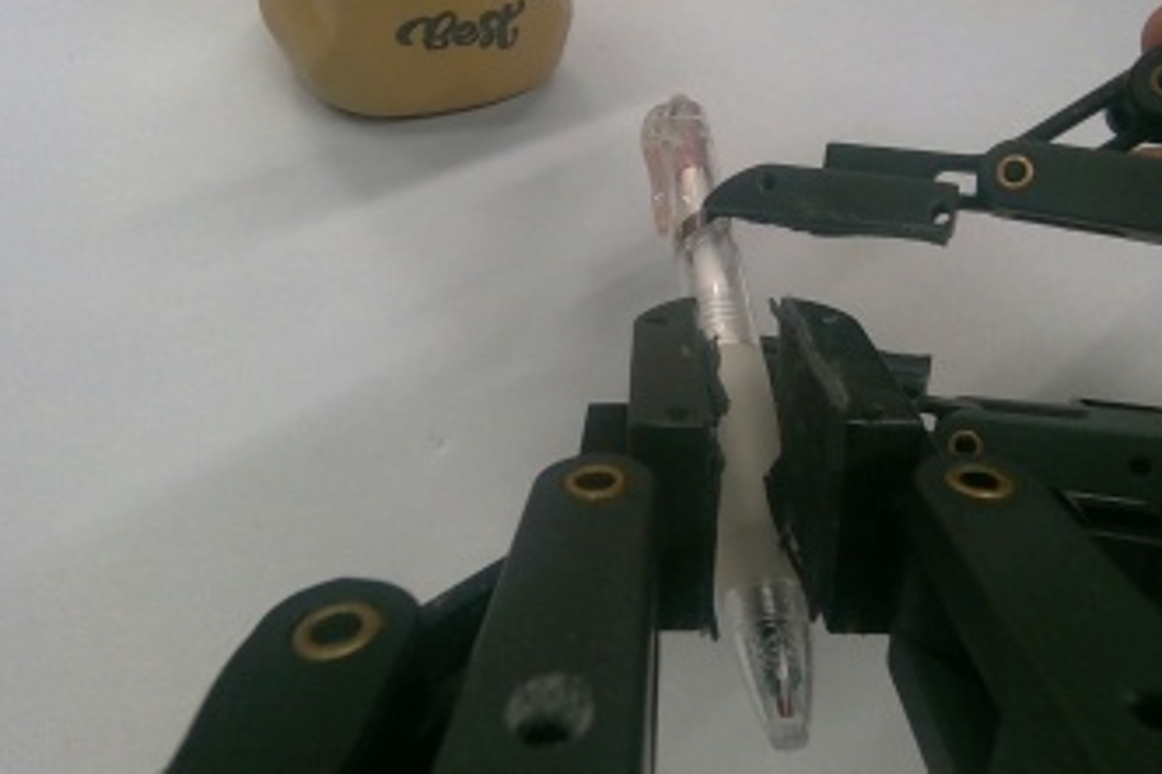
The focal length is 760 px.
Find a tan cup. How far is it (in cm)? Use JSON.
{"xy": [418, 19], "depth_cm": 18.8}
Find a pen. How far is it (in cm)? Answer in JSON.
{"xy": [761, 611], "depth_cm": 8.2}
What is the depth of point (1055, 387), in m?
0.225
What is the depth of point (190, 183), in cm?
19.3
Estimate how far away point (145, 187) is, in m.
0.190
